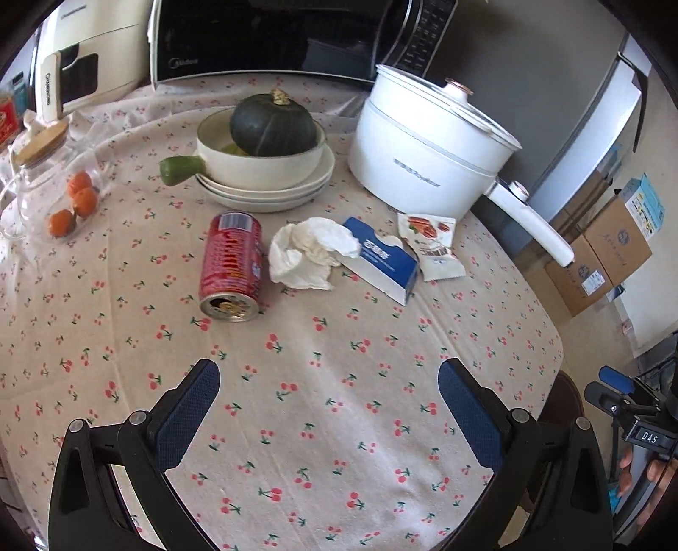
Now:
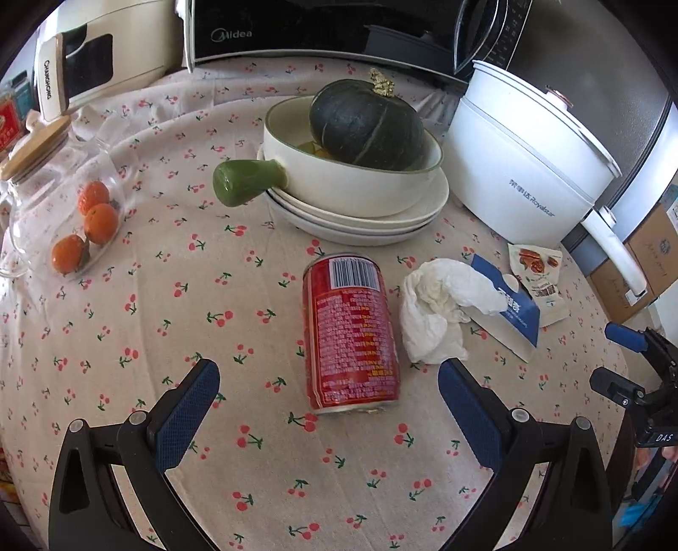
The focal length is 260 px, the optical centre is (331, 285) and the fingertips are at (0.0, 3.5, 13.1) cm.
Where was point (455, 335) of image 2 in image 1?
[321, 272]
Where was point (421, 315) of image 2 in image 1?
[282, 250]
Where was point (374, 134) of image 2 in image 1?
[265, 133]
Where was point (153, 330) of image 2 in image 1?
[115, 269]
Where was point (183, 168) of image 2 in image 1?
[147, 163]
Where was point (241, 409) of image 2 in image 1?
[162, 314]
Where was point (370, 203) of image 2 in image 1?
[265, 181]
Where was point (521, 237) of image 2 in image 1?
[413, 208]
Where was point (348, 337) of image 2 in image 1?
[221, 254]
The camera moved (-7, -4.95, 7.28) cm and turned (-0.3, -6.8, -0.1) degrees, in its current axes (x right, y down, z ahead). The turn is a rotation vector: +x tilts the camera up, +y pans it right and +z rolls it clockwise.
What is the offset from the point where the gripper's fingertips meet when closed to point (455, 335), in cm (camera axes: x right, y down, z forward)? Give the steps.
In image 1: (321, 272)
Lens distortion: too large to triangulate
Depth ≈ 17.6 cm
Right of the camera ≈ 9.2 cm
Down from the camera ≈ 3.7 cm
Offset = (right, down, depth) - fingertips = (9.2, 3.7, 17.6) - (0.0, 3.5, 13.1) = (9.2, 0.2, 4.5) cm
Between the fingers? no
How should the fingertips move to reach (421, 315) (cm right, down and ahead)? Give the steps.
In image 1: (282, 250)
Lens distortion: small
Without the rotation = (282, 250) rotated by (0.3, 6.8, 0.1) degrees = (313, 249)
Parallax in x = 313 - 421 = -108 px
Pixels from centre = 313 - 331 = -18 px
Depth = (focal length * move right - pixels from centre * move ahead) / parallax = (260 * (-7) - (-18) * 7.28) / (-108) = (-1820 - (-131.04)) / (-108) = -1688.96 / (-108) = 15.6 cm
Right of the camera ≈ 5.7 cm
Down from the camera ≈ 1.9 cm
Offset = (right, down, depth) - fingertips = (5.7, 1.9, 15.6) - (0.0, 3.5, 13.1) = (5.7, -1.6, 2.5) cm
Between the fingers? no
